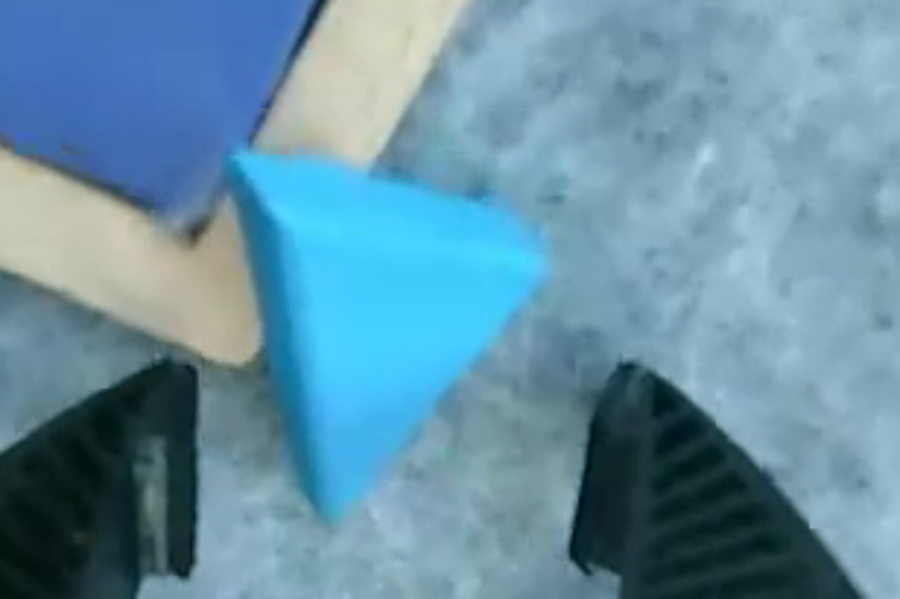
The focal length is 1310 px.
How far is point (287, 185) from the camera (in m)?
0.10
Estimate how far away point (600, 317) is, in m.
0.12
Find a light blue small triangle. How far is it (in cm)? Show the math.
Location: (387, 284)
Edges: (268, 340), (539, 281)
Span in the image = √((539 - 268)² + (340 - 281)²) = 277 px
Real span ≈ 2.3 cm
Depth = focal length · real span / span in the image = 1310 · 2.3 / 277 = 10.9 cm
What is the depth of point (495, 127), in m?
0.11
